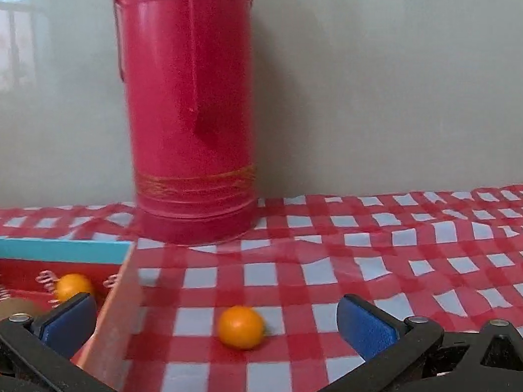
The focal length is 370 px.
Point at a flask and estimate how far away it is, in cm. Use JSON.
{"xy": [193, 82], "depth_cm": 33.2}
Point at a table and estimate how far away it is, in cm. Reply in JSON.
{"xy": [417, 261], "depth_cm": 33.9}
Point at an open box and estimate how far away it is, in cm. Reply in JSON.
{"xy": [118, 311], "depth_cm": 24.1}
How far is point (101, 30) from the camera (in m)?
0.464
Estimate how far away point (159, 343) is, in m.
0.268
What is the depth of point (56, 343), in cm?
10.0
